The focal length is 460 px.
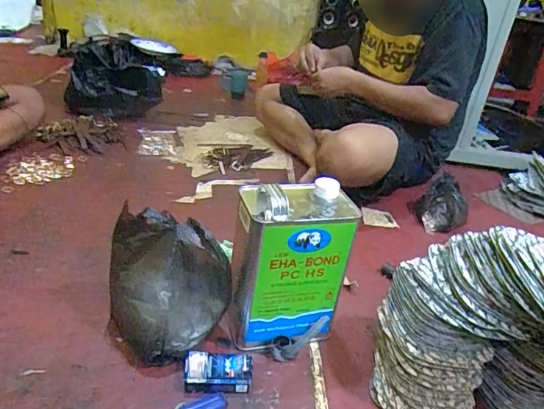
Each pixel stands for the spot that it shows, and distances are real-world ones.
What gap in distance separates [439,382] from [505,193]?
1.032 meters

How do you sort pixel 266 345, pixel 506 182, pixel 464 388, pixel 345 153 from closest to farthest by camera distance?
pixel 464 388 → pixel 266 345 → pixel 345 153 → pixel 506 182

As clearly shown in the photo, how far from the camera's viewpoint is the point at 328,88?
54.97 inches

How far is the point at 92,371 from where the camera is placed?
687mm

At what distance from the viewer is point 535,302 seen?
544 mm

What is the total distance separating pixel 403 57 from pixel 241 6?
1702mm

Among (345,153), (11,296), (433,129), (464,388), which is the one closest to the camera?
(464,388)

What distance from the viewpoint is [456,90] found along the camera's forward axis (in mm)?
1268

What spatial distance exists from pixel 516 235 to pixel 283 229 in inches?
12.65

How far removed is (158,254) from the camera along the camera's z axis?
0.700m

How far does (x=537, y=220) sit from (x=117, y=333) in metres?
1.234

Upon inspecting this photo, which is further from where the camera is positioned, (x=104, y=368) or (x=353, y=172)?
(x=353, y=172)

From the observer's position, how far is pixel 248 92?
2.263 meters

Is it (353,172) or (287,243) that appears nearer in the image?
(287,243)

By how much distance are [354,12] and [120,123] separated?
4.934 feet

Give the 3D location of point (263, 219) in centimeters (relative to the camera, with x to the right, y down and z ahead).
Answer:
(-1.2, 2.1, 64.2)

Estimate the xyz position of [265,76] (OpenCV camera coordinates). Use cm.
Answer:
(-3.5, -71.7, 258.6)

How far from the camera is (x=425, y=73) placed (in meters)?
1.263

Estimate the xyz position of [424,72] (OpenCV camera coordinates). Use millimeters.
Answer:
(419, -362, 1264)

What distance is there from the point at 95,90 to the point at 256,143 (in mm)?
743

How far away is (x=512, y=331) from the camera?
0.594 m

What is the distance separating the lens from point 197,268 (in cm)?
70.7
